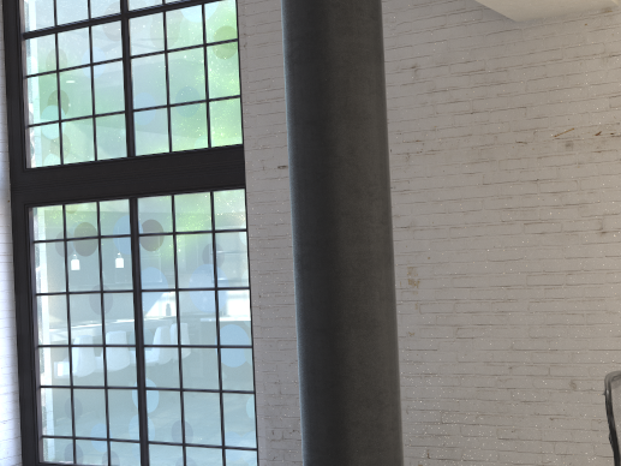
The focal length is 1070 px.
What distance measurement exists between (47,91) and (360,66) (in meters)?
4.01

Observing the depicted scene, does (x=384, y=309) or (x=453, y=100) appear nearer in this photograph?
(x=384, y=309)

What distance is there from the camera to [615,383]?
475cm

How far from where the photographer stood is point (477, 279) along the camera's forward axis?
645cm

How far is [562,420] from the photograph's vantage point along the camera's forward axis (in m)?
6.20

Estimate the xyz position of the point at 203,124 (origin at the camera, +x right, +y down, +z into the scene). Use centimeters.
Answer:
(-79, -80, 783)

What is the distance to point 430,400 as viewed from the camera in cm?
660

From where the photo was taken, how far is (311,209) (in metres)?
5.38

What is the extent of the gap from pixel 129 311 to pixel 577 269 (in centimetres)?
358

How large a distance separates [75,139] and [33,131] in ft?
1.53

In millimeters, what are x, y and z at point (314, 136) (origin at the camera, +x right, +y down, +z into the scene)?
(17, -487, 5369)

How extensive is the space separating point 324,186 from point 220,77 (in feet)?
8.78

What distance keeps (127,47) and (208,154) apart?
1.15m

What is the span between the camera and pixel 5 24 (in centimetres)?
873

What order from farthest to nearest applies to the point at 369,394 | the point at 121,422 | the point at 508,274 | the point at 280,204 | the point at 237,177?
the point at 121,422, the point at 237,177, the point at 280,204, the point at 508,274, the point at 369,394

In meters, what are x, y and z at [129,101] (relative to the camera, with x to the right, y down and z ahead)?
(-1.39, -1.01, 8.14)

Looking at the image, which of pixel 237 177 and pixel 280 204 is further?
pixel 237 177

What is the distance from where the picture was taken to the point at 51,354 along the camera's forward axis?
338 inches

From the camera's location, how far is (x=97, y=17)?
8.32 meters

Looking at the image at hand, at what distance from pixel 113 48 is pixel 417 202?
9.80ft

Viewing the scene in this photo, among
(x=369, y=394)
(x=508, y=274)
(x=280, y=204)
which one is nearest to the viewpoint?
(x=369, y=394)

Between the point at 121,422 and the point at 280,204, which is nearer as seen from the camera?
the point at 280,204

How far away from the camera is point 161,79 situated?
8.02m
